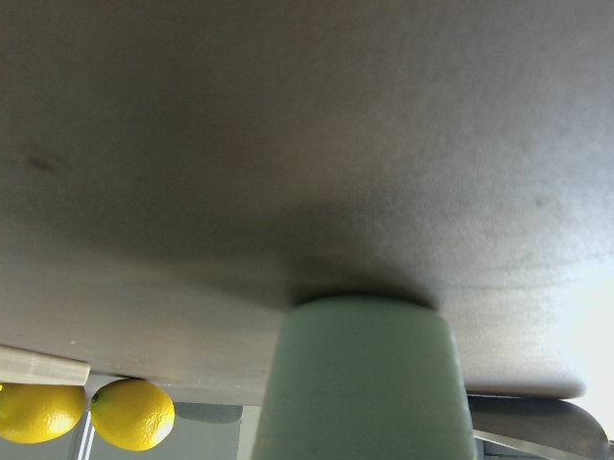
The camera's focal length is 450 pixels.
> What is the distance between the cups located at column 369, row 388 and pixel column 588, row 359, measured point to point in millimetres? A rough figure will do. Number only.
152
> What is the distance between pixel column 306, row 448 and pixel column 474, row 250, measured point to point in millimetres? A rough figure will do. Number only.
63
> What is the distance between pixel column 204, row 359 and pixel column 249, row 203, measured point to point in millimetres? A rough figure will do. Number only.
232
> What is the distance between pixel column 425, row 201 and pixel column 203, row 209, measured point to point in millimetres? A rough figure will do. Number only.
43
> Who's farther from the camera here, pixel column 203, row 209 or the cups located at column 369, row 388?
cups located at column 369, row 388
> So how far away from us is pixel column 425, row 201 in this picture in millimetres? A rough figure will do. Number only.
82
